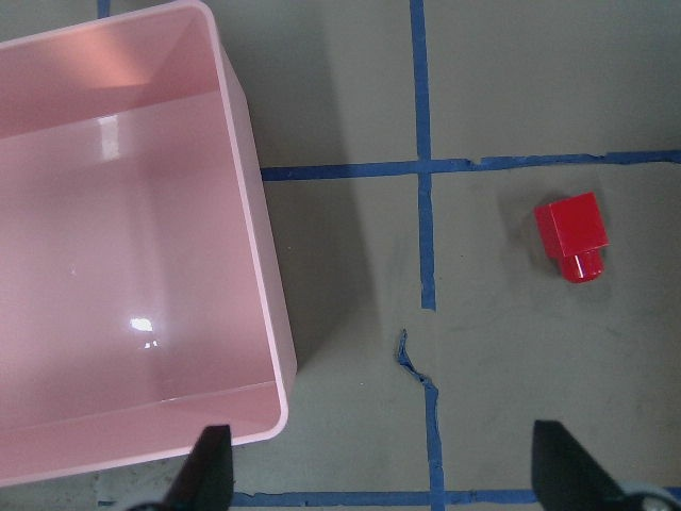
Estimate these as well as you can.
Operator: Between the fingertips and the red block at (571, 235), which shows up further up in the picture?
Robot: The red block at (571, 235)
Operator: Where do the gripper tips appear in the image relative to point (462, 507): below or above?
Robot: Above
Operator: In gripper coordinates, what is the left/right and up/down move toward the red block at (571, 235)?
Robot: Right by 13.8 cm, up by 5.2 cm
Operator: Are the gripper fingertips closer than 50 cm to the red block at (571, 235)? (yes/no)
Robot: Yes
